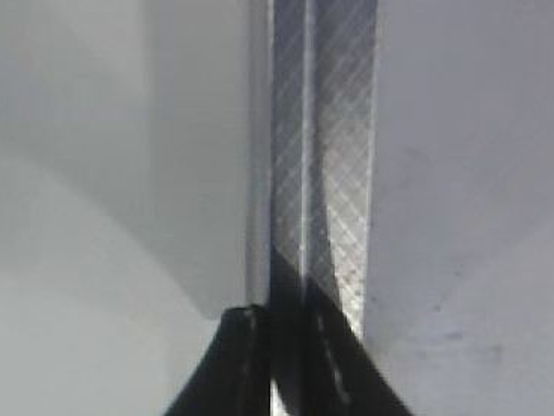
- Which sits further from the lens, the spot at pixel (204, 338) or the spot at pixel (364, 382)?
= spot at pixel (204, 338)
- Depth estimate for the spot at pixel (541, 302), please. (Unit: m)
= 0.148
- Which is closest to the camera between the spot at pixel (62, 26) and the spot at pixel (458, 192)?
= spot at pixel (62, 26)
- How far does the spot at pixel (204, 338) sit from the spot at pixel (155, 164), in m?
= 0.036
